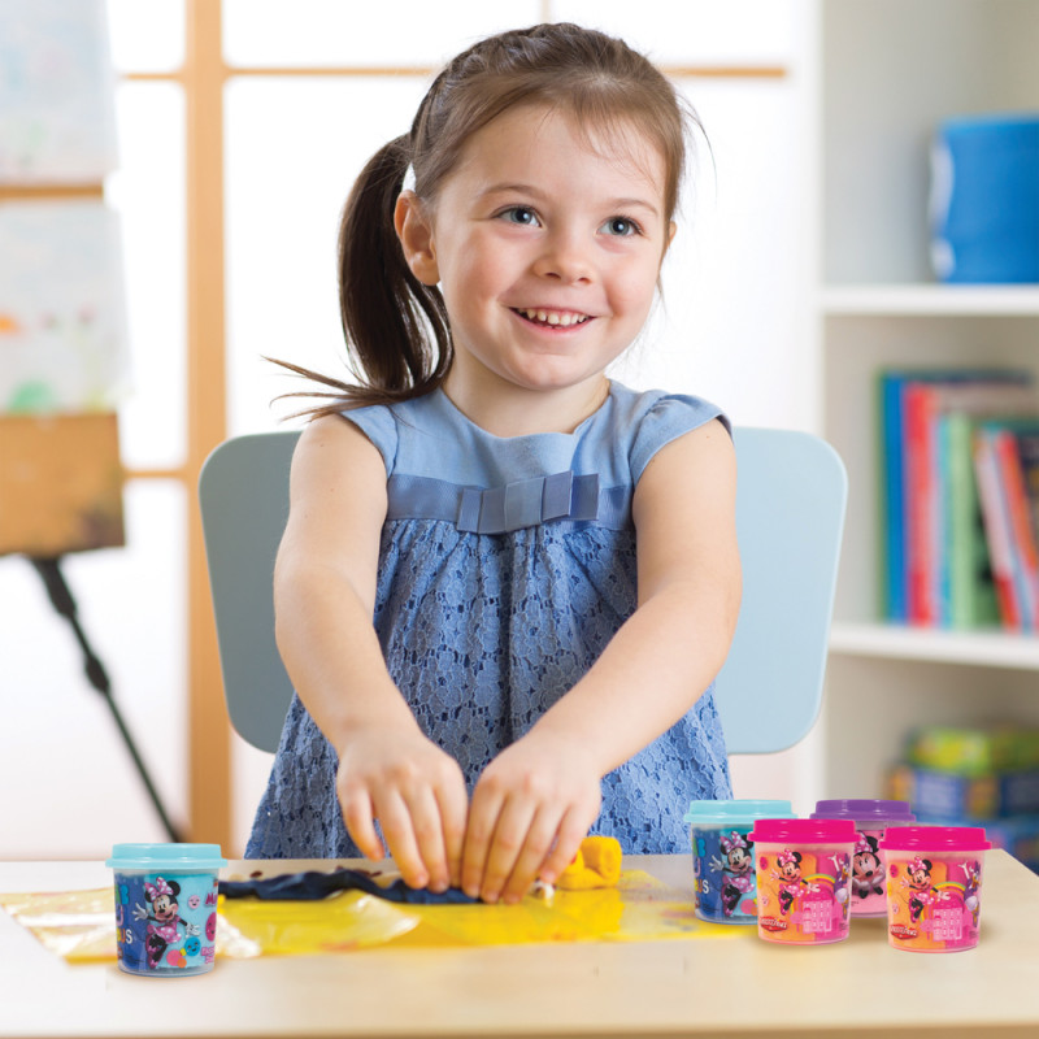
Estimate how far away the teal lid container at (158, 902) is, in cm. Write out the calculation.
Edge pixels: (166, 844), (166, 976)
Actual size: about 5.4 cm
Apparent size = 976 - 844 = 132 px
Focal length: about 3670 px
Depth = focal length * actual size / apparent size = 3670 * 5.4 / 132 = 150.1 cm
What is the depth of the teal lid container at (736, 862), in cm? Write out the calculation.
Edge pixels: (738, 800), (738, 924)
Actual size: about 5.2 cm
Apparent size = 924 - 800 = 124 px
Depth = focal length * actual size / apparent size = 3670 * 5.2 / 124 = 153.9 cm
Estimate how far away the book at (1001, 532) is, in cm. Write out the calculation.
Edge pixels: (979, 432), (1017, 632)
Actual size: about 13.4 cm
Apparent size = sqrt((1017 - 979)^2 + (632 - 432)^2) = 204 px
Depth = focal length * actual size / apparent size = 3670 * 13.4 / 204 = 241.1 cm
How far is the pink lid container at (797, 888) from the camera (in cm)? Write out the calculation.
Edge pixels: (803, 818), (803, 944)
Actual size: about 5.2 cm
Apparent size = 944 - 818 = 126 px
Depth = focal length * actual size / apparent size = 3670 * 5.2 / 126 = 151.5 cm
